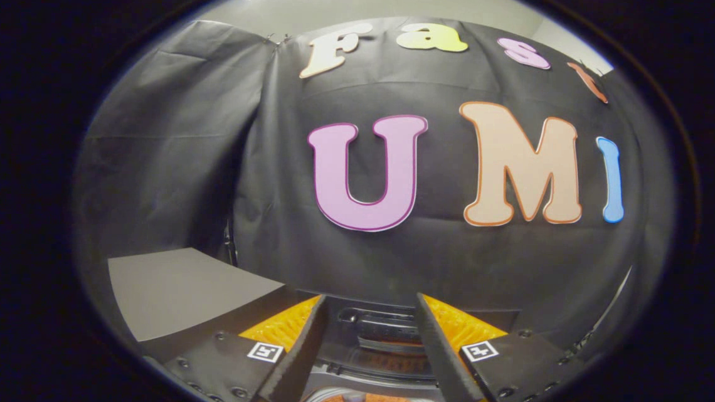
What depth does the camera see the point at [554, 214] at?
303 mm.
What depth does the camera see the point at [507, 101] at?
346 mm.
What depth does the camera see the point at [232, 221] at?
628 mm.
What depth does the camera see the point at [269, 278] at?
599 mm.
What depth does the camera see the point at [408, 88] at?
439 mm.
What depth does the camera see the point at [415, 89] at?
432 mm.
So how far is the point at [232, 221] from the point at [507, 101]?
My estimate is 920 mm.
